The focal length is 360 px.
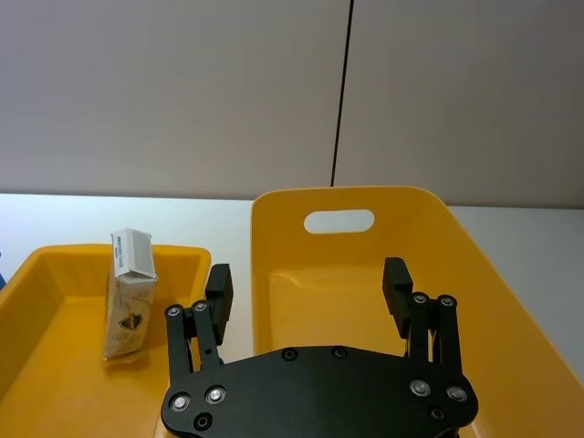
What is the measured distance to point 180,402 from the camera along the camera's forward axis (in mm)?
107

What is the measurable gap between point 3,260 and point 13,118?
7.80 inches

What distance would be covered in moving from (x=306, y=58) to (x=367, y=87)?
0.294ft

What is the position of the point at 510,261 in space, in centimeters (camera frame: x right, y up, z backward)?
(30.7, -6.1, -50.4)

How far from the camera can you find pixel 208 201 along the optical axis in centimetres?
56.4

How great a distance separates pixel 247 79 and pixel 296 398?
1.426 feet

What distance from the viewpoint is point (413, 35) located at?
426mm

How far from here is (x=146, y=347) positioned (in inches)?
13.99

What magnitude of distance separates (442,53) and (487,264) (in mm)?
277

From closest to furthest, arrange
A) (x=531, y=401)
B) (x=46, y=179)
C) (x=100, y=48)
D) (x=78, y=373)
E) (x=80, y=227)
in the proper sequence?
(x=531, y=401)
(x=78, y=373)
(x=100, y=48)
(x=80, y=227)
(x=46, y=179)

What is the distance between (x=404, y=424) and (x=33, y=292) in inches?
15.10

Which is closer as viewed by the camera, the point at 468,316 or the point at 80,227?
the point at 468,316

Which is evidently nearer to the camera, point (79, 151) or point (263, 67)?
point (263, 67)

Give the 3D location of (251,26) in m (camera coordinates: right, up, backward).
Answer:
(-0.050, 0.228, -0.421)

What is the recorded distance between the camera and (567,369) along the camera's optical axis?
0.240m

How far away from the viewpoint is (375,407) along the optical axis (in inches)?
3.93

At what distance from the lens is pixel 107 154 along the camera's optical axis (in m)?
0.531

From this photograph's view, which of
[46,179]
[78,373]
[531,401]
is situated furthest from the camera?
[46,179]

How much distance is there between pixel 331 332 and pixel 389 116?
0.305m

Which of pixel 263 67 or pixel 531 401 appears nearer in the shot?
pixel 531 401

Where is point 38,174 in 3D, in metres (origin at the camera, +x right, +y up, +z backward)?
(-0.394, 0.068, -0.549)

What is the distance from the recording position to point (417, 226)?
1.381 ft

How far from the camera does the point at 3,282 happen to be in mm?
381
